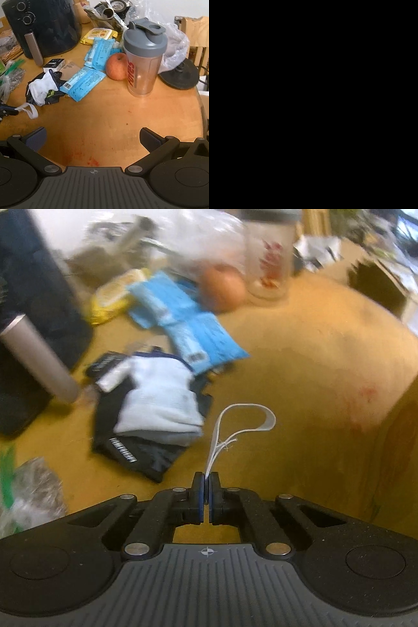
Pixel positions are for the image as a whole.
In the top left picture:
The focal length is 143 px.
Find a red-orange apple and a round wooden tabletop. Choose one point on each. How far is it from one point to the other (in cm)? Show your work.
Red-orange apple: pixel (116, 66), depth: about 36.3 cm
Round wooden tabletop: pixel (114, 114), depth: about 34.3 cm
Offset across the image: about 12.0 cm
Depth offset = 36.3 - 34.3 = 2.0 cm
Straight-line distance = sqrt(offset across the image^2 + depth offset^2) = sqrt(12.0^2 + 2.0^2) = 12.2 cm
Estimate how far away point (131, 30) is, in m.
0.244
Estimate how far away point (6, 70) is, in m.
0.502
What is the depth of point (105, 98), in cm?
37.4
